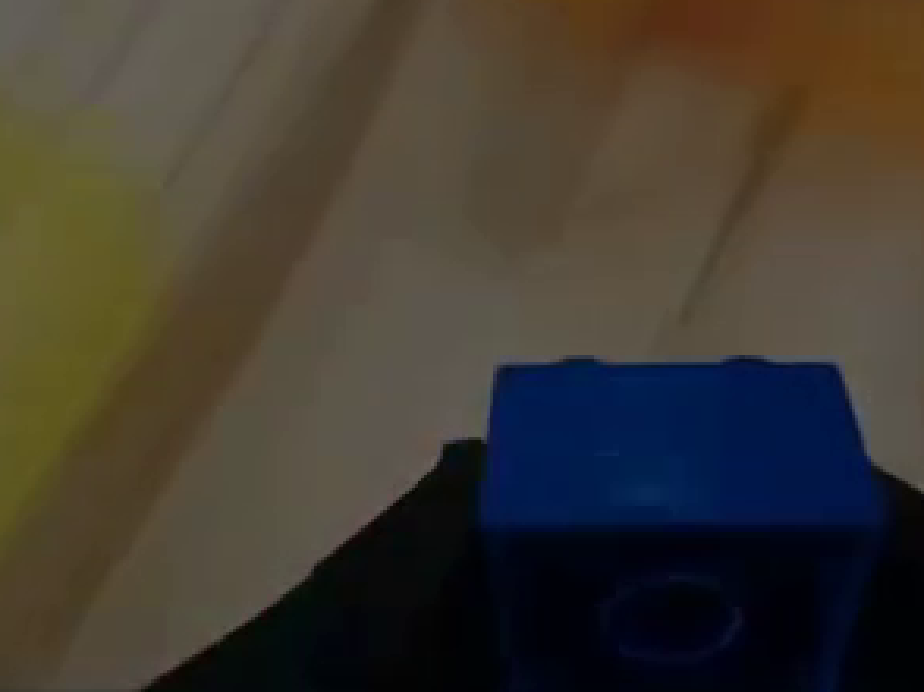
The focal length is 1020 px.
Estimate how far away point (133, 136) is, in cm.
32.1
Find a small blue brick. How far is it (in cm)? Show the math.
Pixel: (683, 495)
Edge pixels: (485, 547), (878, 547)
Span in pixels = 878 − 485 = 393 px
Real span ≈ 3.2 cm
Depth = focal length × real span ÷ span in pixels = 1020 × 3.2 ÷ 393 = 8.3 cm
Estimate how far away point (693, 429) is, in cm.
8.8
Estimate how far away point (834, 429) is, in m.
0.089
